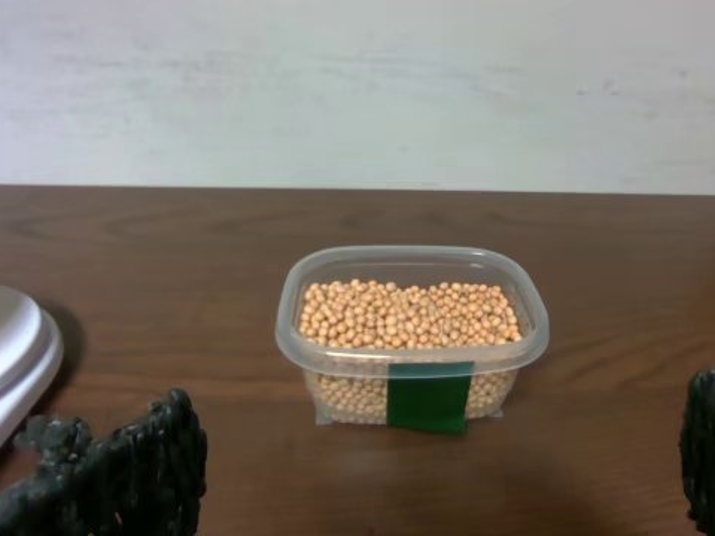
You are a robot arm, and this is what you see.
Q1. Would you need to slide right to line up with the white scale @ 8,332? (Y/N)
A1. N

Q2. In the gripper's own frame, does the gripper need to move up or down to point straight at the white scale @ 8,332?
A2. The gripper should go down.

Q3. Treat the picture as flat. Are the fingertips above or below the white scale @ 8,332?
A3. The fingertips appear below the white scale @ 8,332 in the picture.

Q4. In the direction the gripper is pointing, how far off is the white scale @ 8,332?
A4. Roughly 17.8cm ahead of the tips.

